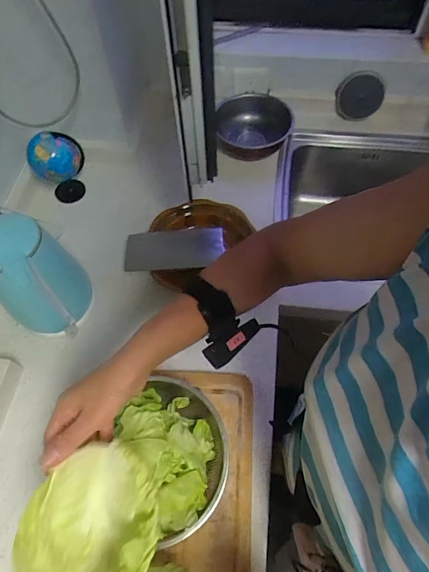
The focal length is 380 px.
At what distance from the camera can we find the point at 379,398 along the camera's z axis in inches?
12.21

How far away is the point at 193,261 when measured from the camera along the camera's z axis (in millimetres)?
757

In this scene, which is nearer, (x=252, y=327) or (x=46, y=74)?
(x=252, y=327)

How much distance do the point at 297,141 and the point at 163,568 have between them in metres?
0.924

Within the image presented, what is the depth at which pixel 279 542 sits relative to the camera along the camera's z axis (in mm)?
775

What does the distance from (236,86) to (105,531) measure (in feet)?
3.110

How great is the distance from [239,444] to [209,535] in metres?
0.129

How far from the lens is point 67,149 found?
0.789m

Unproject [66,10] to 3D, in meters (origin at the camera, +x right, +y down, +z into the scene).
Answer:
(-0.248, -0.461, 0.635)

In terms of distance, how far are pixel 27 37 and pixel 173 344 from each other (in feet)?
2.218

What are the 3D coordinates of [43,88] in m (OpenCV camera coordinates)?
(-0.382, -0.441, 0.847)

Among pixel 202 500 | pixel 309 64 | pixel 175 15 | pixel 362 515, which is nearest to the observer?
pixel 362 515

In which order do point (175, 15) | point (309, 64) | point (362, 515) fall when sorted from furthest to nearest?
point (309, 64), point (175, 15), point (362, 515)

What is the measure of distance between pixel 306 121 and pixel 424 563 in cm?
95.0

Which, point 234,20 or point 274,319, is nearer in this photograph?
point 274,319

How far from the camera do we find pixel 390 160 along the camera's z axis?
1.003 m

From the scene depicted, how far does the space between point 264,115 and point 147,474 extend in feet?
2.888

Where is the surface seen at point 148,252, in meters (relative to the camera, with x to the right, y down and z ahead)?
(-0.129, -0.067, 0.747)

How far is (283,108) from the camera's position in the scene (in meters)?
0.966

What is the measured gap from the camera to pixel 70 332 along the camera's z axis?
0.694 m

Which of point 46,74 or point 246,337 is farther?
point 46,74

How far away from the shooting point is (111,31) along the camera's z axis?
0.702m

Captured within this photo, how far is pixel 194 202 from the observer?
2.637ft
